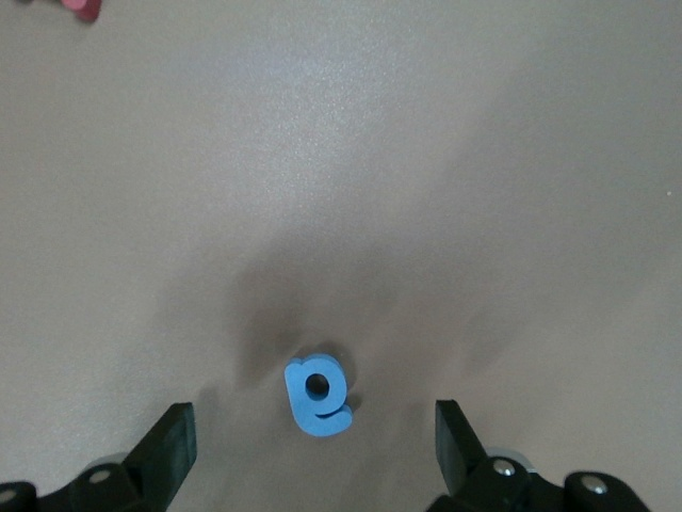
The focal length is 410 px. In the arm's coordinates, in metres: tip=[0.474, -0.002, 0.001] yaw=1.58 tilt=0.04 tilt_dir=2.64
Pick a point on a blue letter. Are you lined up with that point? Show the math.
Blue letter: pixel (321, 415)
Where the gripper would land: (316, 407)
Gap right in the image ≈ 0.002 m
Gap up in the image ≈ -0.005 m
Image right, in the arm's axes = (cos(yaw), sin(yaw)) = (cos(1.58), sin(1.58)) = (-0.009, 1.000)
Image up, in the arm's axes = (-sin(yaw), cos(yaw)) = (-1.000, -0.009)
Move = gap right * image right + gap up * image up = 0.002 * (-0.009, 1.000) + (-0.005) * (-1.000, -0.009) = (0.005, 0.002) m
Goal = tip + move = (0.474, -0.002) + (0.005, 0.002) = (0.479, 0.000) m
Length of the move = sqrt(0.005^2 + 0.002^2) = 0.005 m
Lined up (within 0.02 m)? 0.005 < 0.02, so yes
